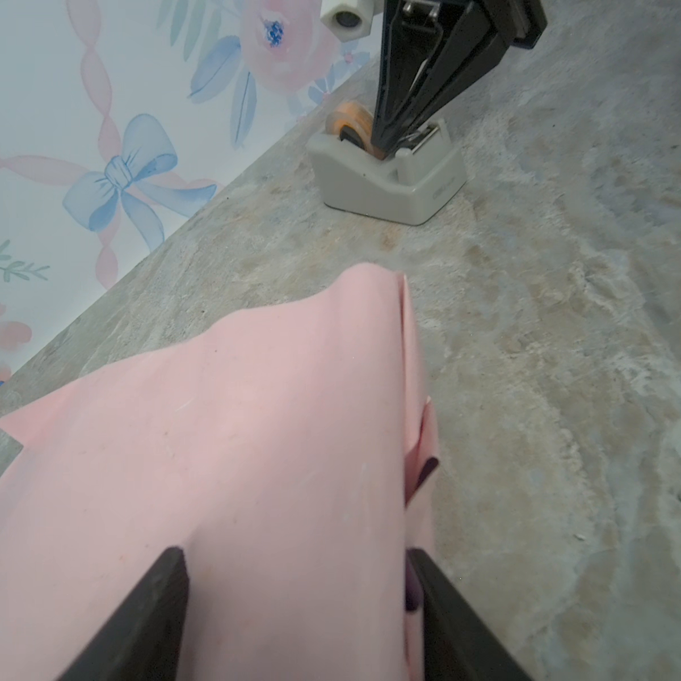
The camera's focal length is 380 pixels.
jaw tip to the wrapping paper located at (244, 445) distance (centimeters) ... 3.1
